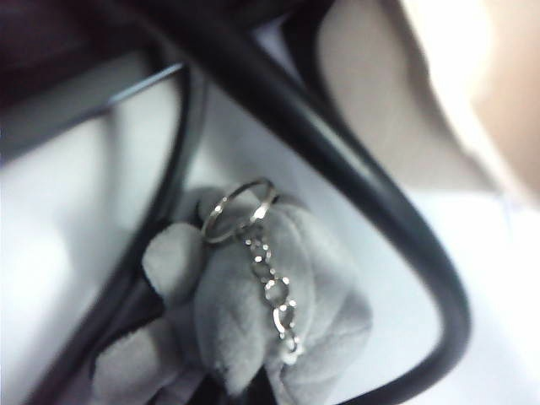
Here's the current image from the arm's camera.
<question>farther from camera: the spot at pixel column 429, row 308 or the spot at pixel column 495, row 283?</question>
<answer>It's the spot at pixel column 495, row 283.</answer>
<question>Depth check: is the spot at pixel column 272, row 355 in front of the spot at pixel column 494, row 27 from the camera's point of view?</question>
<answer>yes</answer>
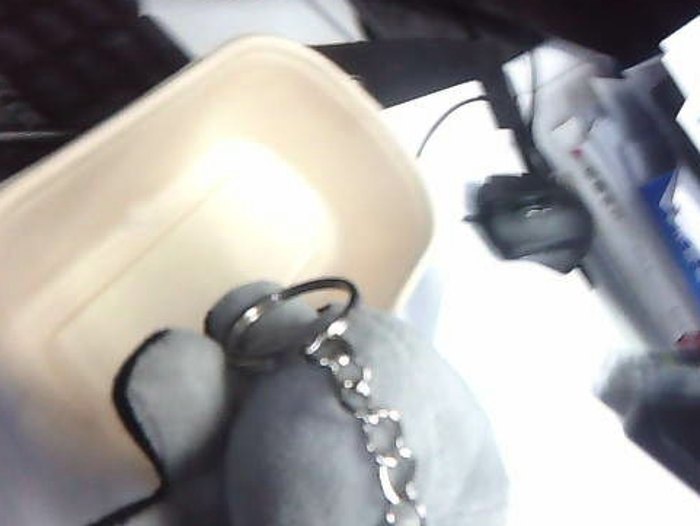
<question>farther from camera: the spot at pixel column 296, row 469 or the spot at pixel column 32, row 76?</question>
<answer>It's the spot at pixel column 32, row 76.</answer>
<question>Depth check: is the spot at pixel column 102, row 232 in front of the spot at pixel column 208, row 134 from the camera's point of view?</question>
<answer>yes</answer>
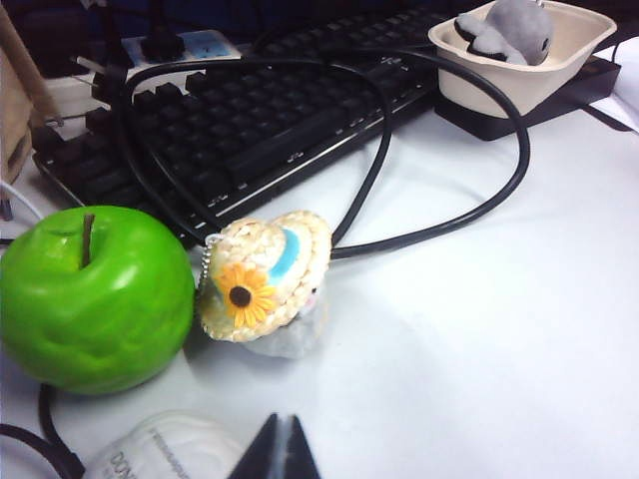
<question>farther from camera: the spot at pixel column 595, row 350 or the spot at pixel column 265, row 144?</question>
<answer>It's the spot at pixel column 265, row 144.</answer>
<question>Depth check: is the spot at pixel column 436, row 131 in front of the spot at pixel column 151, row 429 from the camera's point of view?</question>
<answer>no</answer>
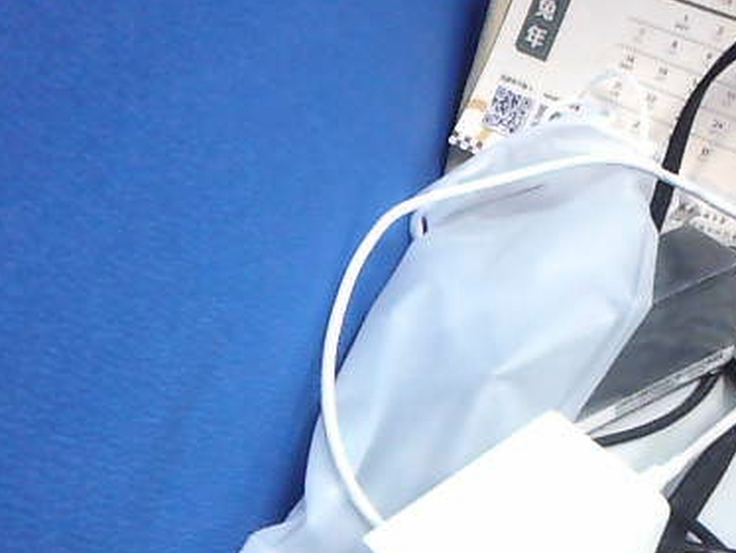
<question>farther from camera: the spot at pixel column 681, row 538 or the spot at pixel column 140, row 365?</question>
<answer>It's the spot at pixel column 681, row 538.</answer>
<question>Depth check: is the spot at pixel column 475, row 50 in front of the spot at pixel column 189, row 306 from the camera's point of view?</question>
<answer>no</answer>
